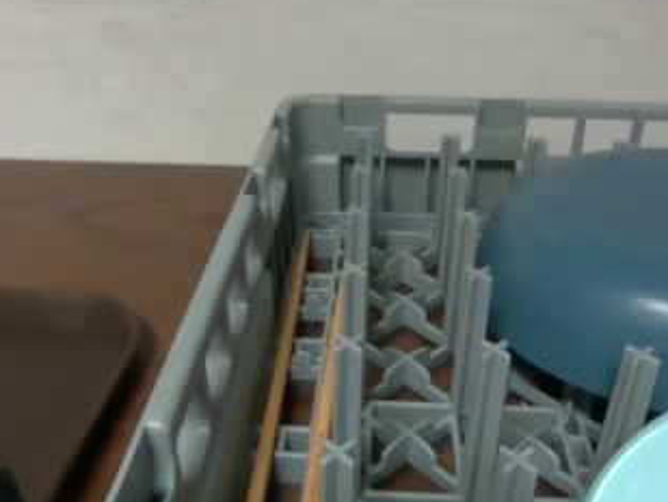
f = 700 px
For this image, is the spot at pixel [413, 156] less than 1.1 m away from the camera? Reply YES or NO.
YES
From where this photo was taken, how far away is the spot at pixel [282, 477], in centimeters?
30.1
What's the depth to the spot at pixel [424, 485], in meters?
0.296
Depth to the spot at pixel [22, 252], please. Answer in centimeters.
49.4
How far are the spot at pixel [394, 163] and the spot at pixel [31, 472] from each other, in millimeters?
299
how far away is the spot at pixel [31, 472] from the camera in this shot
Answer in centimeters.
31.7
